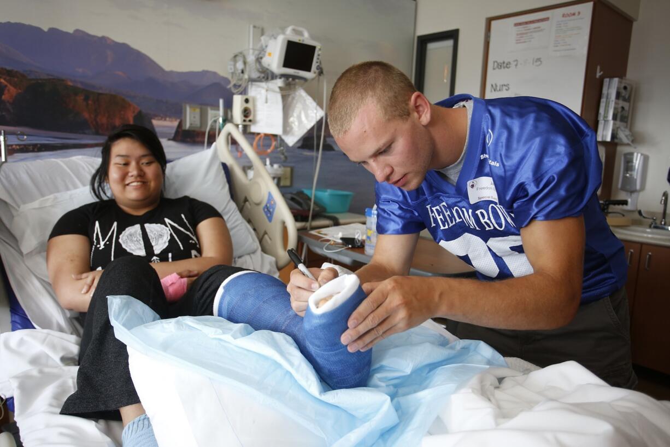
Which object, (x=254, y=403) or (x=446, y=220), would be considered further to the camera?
(x=446, y=220)

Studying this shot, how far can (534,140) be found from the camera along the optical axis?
1.01m

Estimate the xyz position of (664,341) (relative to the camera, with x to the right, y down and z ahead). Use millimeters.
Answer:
(1698, 608, 2434)

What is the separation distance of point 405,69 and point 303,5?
104 centimetres

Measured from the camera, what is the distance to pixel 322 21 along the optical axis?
10.00 feet

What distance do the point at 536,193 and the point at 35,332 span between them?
1409 mm

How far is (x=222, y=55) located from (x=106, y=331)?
77.8 inches

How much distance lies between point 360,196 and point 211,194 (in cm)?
152

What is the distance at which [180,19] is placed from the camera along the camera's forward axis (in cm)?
245

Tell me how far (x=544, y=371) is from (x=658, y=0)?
2.96 m

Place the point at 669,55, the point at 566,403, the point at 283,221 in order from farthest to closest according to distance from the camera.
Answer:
1. the point at 669,55
2. the point at 283,221
3. the point at 566,403

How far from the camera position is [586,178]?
1001 millimetres

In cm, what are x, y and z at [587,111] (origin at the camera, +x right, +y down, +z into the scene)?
(149, -66, 279)

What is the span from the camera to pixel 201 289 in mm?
1279

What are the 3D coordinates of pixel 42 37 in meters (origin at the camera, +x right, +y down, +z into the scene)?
(-1.27, -0.81, 2.05)

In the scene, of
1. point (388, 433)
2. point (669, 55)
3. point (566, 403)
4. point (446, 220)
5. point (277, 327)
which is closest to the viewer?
point (566, 403)

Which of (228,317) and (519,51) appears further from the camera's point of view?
(519,51)

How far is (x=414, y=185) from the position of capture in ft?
3.55

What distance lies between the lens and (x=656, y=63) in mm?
2838

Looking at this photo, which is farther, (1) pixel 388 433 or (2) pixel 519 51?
(2) pixel 519 51

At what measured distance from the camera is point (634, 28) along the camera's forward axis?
9.59ft

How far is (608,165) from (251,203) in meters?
2.24

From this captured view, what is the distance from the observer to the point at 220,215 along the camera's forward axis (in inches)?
75.7
